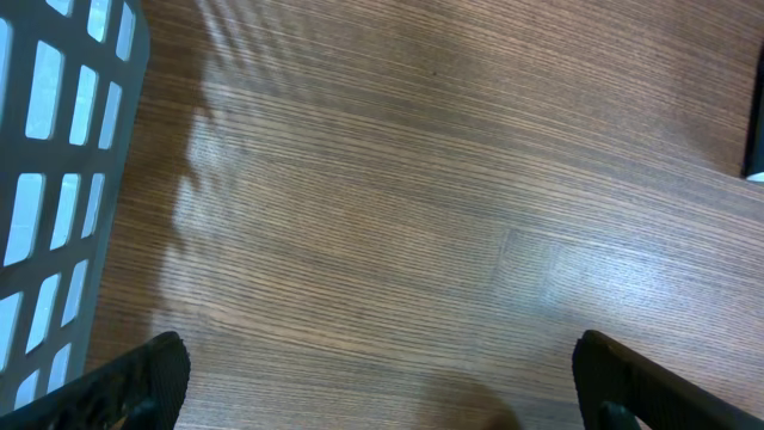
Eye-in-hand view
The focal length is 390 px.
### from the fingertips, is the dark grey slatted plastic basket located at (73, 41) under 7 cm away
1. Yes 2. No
2

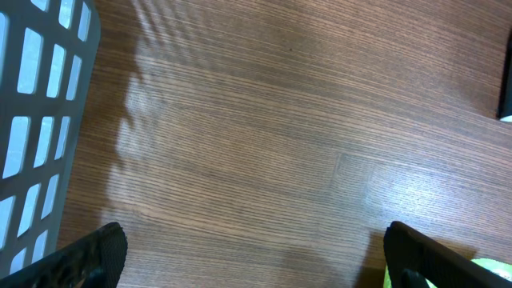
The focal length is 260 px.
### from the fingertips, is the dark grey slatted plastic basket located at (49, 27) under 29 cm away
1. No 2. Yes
2

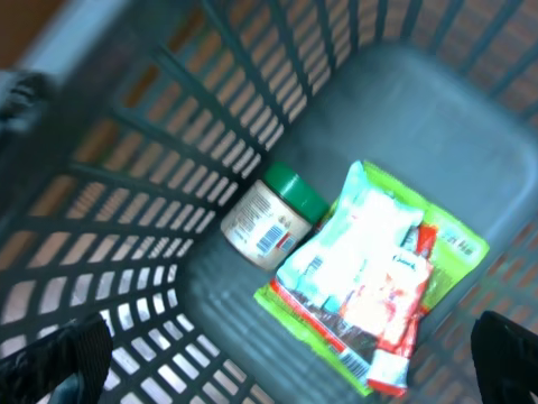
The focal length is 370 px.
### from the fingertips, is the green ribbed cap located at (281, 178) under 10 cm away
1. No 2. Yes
1

